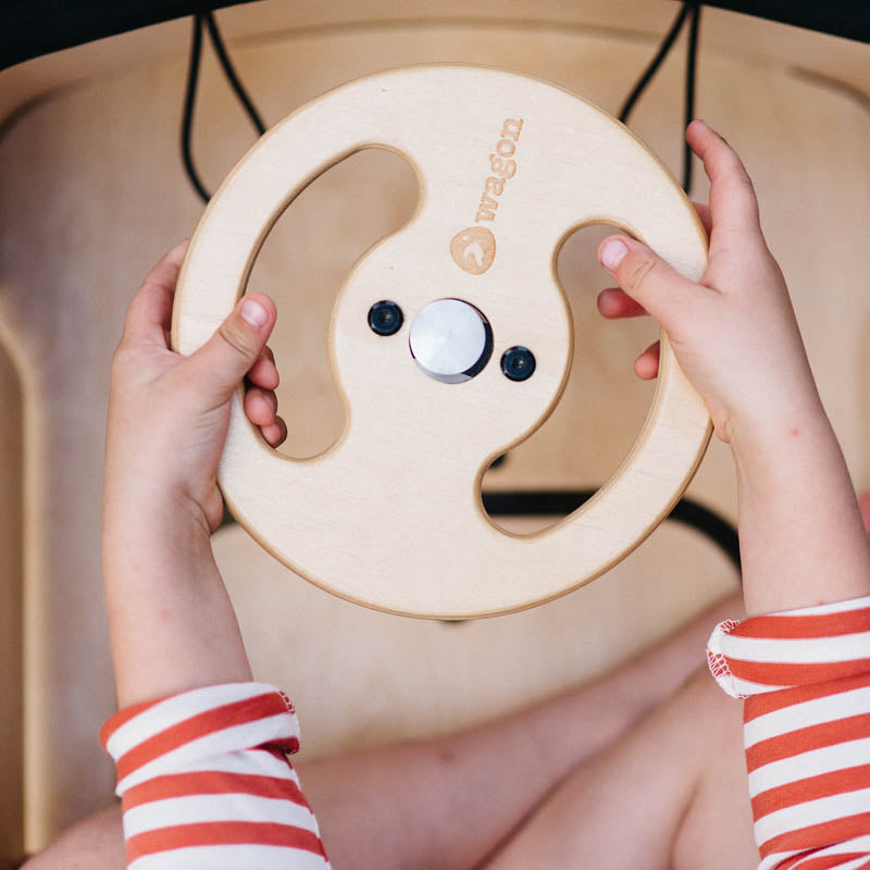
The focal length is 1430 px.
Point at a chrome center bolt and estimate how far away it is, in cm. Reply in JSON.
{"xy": [450, 340], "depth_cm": 48.8}
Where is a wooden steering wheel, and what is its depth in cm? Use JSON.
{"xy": [447, 339], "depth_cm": 48.8}
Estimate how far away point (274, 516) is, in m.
0.491
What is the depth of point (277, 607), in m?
0.673
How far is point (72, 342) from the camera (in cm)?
66.5
